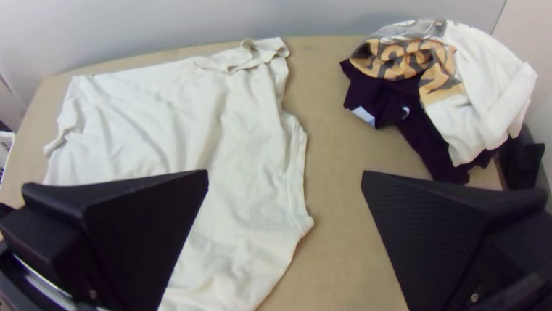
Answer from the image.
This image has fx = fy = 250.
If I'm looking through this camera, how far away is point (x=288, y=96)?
40.9 centimeters
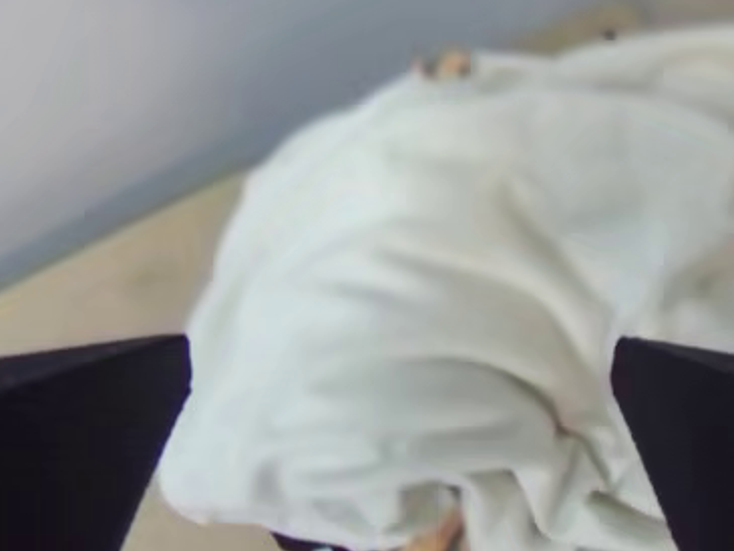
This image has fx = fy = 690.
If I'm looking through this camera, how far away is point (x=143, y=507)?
32.9 centimeters
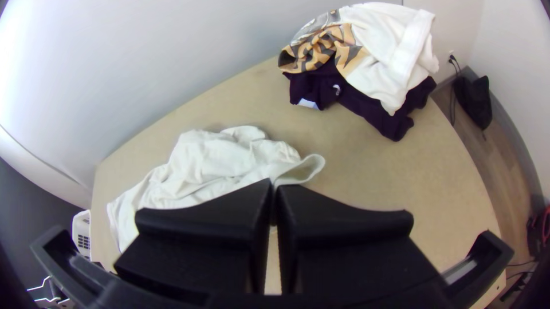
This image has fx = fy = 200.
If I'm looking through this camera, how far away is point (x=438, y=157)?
24.6 centimeters
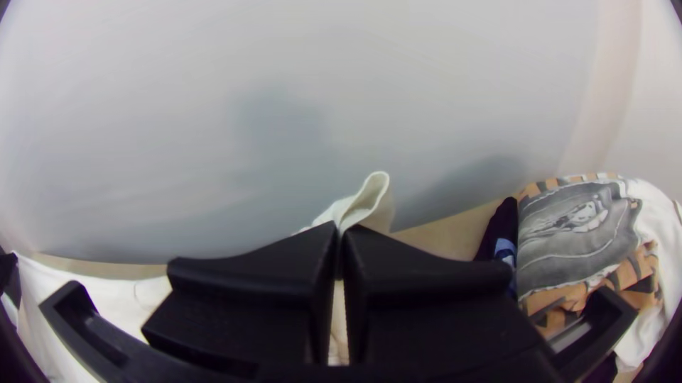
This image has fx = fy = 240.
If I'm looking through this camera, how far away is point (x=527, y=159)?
39.5 centimeters
